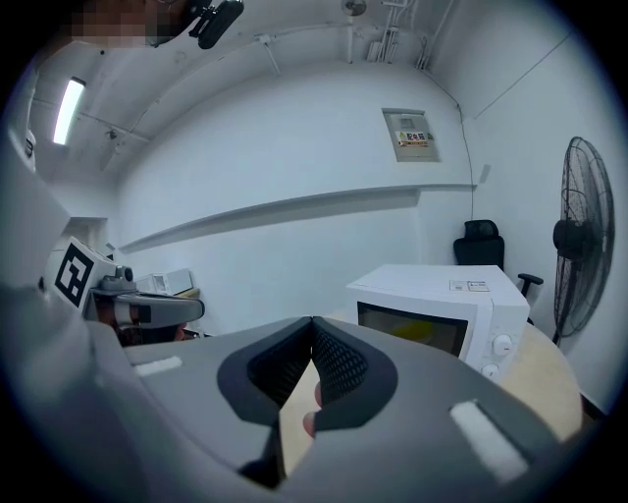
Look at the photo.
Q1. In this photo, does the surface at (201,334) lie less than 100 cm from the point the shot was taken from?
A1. no

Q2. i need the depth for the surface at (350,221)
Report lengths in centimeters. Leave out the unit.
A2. 121.9

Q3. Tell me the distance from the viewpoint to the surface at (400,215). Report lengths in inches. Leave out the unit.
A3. 45.7

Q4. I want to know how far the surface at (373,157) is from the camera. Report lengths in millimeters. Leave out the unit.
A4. 1015

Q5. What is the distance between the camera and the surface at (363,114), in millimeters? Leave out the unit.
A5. 991

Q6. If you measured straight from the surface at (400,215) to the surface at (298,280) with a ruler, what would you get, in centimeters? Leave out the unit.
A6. 106.4

